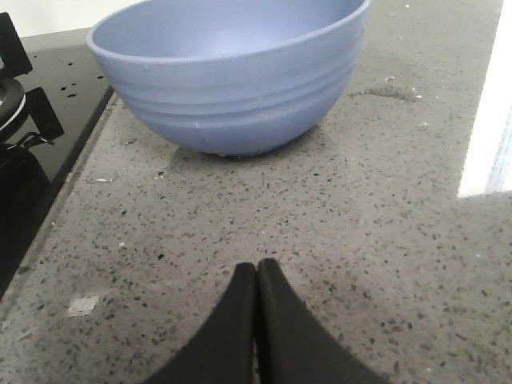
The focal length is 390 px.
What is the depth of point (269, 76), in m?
0.16
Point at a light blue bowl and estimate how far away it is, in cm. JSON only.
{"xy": [233, 72], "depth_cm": 15.7}
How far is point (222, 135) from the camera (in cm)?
18.7
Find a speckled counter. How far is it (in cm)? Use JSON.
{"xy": [384, 241], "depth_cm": 16.9}
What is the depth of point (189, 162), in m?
0.23
